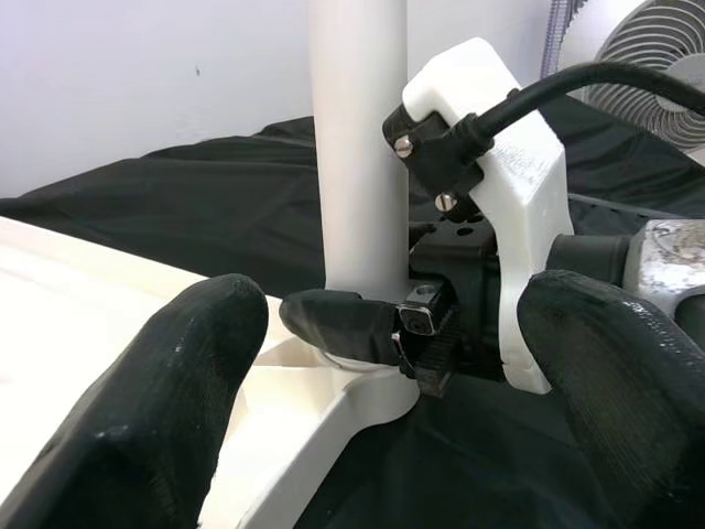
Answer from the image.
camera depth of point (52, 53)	44.8 cm
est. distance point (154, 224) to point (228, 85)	29.3 cm
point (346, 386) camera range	19.5 cm
